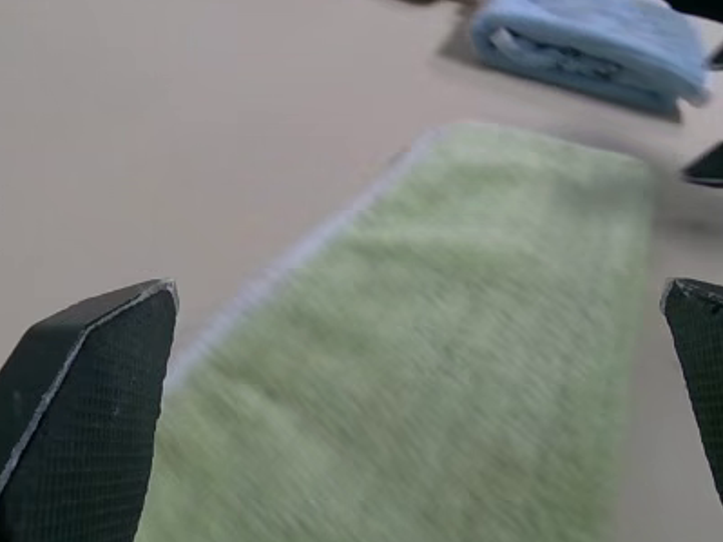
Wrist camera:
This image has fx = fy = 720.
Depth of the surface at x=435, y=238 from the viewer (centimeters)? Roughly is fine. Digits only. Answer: 29
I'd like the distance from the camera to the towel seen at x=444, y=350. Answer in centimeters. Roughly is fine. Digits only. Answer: 23
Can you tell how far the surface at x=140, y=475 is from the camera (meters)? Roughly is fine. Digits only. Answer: 0.09
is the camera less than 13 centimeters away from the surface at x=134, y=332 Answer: Yes.
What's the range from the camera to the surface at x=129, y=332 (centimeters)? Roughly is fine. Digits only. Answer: 9
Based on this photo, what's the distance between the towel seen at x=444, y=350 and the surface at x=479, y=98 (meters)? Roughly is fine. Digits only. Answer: 0.25
